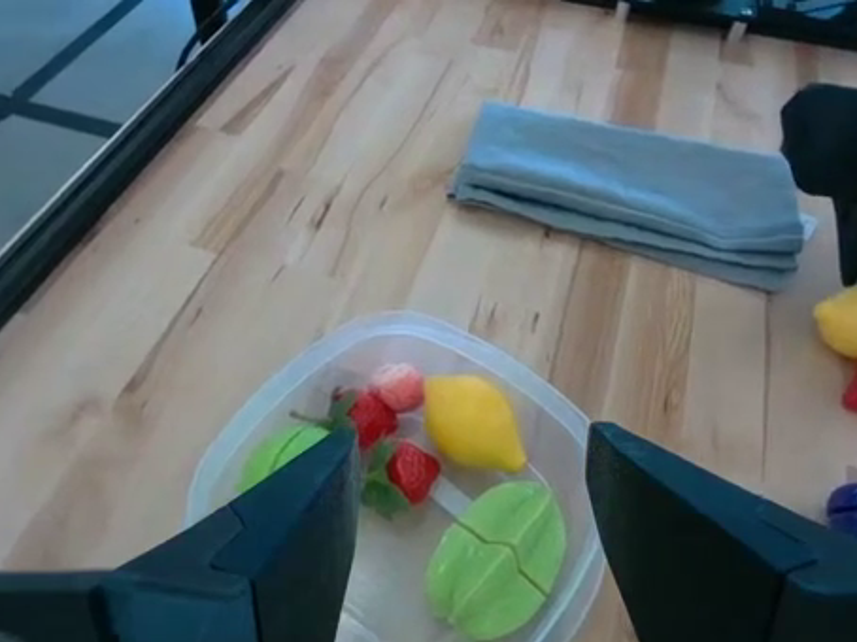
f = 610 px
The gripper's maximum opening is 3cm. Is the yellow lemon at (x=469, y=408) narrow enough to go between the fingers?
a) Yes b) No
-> b
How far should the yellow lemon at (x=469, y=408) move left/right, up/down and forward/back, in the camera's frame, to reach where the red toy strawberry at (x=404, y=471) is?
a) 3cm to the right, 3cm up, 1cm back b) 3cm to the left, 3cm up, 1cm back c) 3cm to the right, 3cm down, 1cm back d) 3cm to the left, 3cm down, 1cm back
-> d
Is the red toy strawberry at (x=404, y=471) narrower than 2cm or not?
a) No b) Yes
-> a
